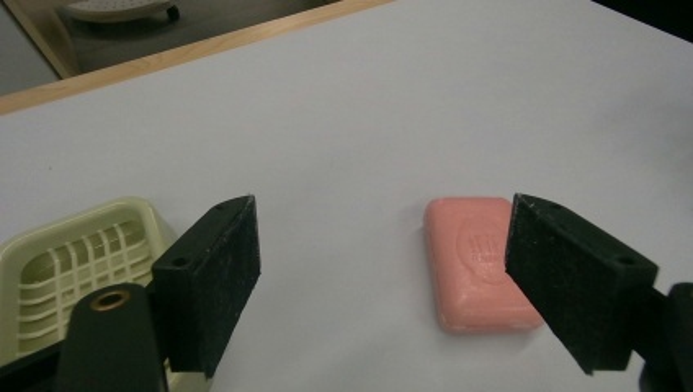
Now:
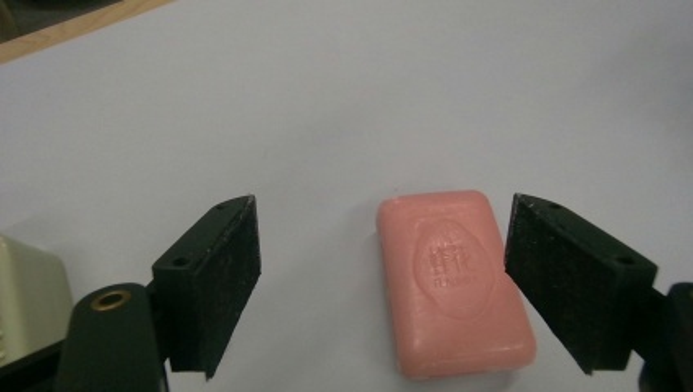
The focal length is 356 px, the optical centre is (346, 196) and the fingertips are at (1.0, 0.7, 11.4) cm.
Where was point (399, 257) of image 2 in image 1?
[445, 239]
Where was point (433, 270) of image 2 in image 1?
[471, 249]
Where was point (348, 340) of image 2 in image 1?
[400, 304]
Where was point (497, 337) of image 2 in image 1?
[519, 298]
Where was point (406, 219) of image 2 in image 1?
[450, 213]
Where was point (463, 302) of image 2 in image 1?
[493, 273]
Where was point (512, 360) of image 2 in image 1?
[530, 316]
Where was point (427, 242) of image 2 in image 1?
[467, 230]
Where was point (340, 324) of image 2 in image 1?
[393, 291]
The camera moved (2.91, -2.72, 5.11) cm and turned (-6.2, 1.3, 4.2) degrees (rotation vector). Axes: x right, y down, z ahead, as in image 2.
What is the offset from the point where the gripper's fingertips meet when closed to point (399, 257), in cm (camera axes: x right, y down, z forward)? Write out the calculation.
Match in image 1: (445, 239)
Lens distortion: small
Corrected for the turn = (445, 239) rotated by (6.2, -1.3, -4.2) degrees = (437, 193)
Shift in y = 193 - 257 = -64 px
Pixels from centre = 193 - 196 = -3 px
Depth = (focal length * move down - pixels from centre * move ahead) / shift = (356 * (-2.72) - (-3) * 5.11) / (-64) = (-968.32 - (-15.33)) / (-64) = -952.99 / (-64) = 14.9 cm
Right of the camera = (x - centre x) * depth / focal length = (399 - 346) * 14.9 / 356 = 2.2 cm
Down from the camera = (y - centre y) * depth / focal length = (257 - 196) * 14.9 / 356 = 2.6 cm
From the fingertips = (right, down, depth) - fingertips = (2.2, 2.6, 14.9) - (1.0, 0.7, 11.4) = (1.2, 1.9, 3.5) cm
Would the fingertips close on that exact spot? no
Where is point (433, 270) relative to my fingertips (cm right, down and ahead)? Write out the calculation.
Match in image 1: (471, 249)
Lens distortion: small
Corrected for the turn = (471, 249) rotated by (6.2, -1.3, -4.2) degrees = (463, 201)
Shift in y = 201 - 270 = -69 px
Pixels from centre = 201 - 196 = 5 px
Depth = (focal length * move down - pixels from centre * move ahead) / shift = (356 * (-2.72) - 5 * 5.11) / (-69) = (-968.32 - 25.55) / (-69) = -993.87 / (-69) = 14.4 cm
Right of the camera = (x - centre x) * depth / focal length = (433 - 346) * 14.4 / 356 = 3.5 cm
Down from the camera = (y - centre y) * depth / focal length = (270 - 196) * 14.4 / 356 = 3.0 cm
From the fingertips = (right, down, depth) - fingertips = (3.5, 3.0, 14.4) - (1.0, 0.7, 11.4) = (2.5, 2.3, 3.0) cm
Would the fingertips close on that exact spot? no
